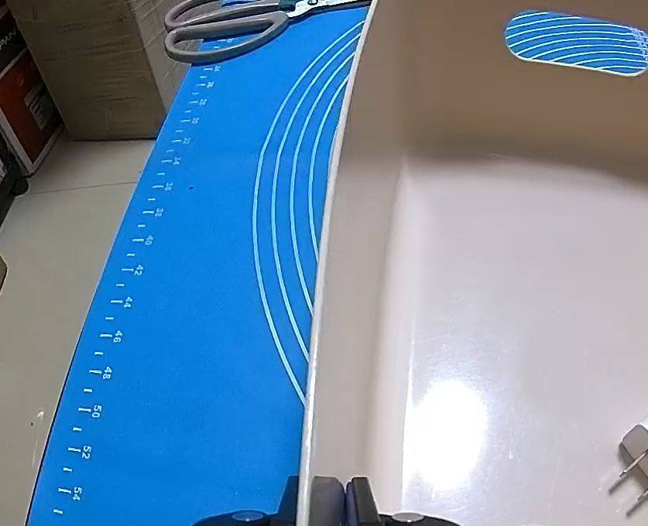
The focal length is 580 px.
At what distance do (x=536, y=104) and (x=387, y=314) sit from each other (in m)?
0.144

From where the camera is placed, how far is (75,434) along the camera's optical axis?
0.231 metres

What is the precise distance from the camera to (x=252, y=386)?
23.9 cm

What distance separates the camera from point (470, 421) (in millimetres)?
218

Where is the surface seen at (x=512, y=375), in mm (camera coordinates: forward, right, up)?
(230, 79, -46)

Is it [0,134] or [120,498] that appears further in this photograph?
[0,134]

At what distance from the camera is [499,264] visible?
26.4cm

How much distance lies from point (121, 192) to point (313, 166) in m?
0.723

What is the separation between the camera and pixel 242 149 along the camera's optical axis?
12.86 inches

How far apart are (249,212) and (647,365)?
0.681 ft

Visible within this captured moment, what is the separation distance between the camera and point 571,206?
283mm

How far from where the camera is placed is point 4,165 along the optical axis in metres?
0.945

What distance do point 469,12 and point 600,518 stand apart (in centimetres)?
23.1

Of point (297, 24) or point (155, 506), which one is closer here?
point (155, 506)

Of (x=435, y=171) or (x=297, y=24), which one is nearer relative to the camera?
(x=435, y=171)

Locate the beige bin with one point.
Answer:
(562, 281)

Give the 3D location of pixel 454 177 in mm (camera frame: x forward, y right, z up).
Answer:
(298, 68, 46)

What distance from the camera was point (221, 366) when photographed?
0.246 m
